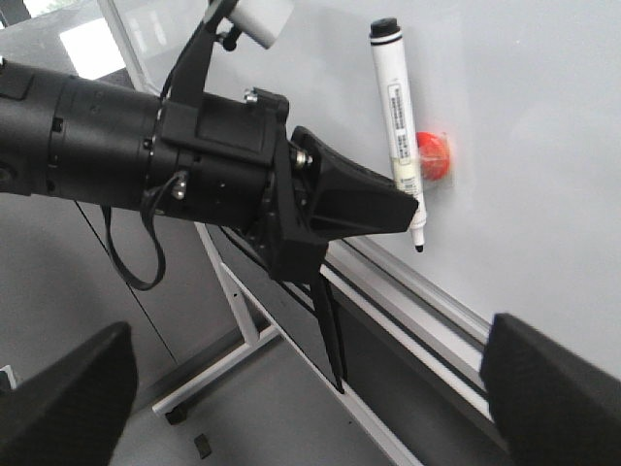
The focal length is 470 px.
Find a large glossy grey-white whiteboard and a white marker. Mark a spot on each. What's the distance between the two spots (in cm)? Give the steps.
Large glossy grey-white whiteboard: at (518, 78), depth ≈ 20.9 cm
White marker: at (386, 38), depth ≈ 23.0 cm
Offset in the image plane ≈ 6.0 cm
Depth offset = 23.0 - 20.9 = 2.1 cm
Total distance = sqrt(offset in the image plane^2 + depth offset^2) = sqrt(6.0^2 + 2.1^2) = 6.4 cm
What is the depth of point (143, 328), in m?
1.138
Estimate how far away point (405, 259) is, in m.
0.365
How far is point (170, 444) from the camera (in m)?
1.226
